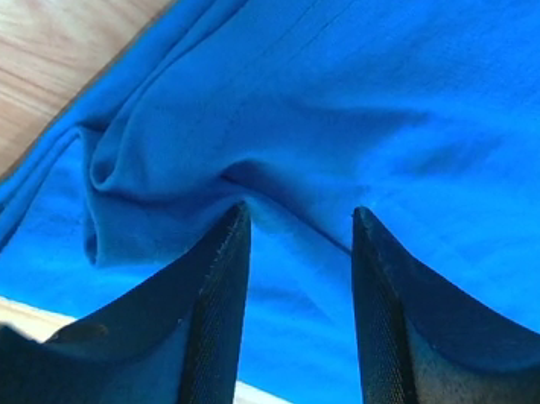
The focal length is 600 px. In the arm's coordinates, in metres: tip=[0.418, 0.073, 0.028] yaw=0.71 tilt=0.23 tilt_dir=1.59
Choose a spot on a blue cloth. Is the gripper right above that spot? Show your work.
Blue cloth: pixel (495, 34)
Spot straight below the gripper: (294, 194)
Offset right in the picture ≈ 0.045 m
Offset up in the picture ≈ 0.045 m
Picture right, in the arm's axes = (cos(yaw), sin(yaw)) = (cos(0.71), sin(0.71)) = (0.758, 0.652)
Picture up, in the arm's axes = (-sin(yaw), cos(yaw)) = (-0.652, 0.758)
Move = offset right × picture right + offset up × picture up = 0.045 × (0.758, 0.652) + 0.045 × (-0.652, 0.758) = (0.005, 0.063) m
Goal = tip + move = (0.418, 0.073) + (0.005, 0.063) = (0.423, 0.136) m
Length of the move = √(0.005² + 0.063²) = 0.063 m
Lined up (within 0.02 m)? 0.063 ≥ 0.02, so no
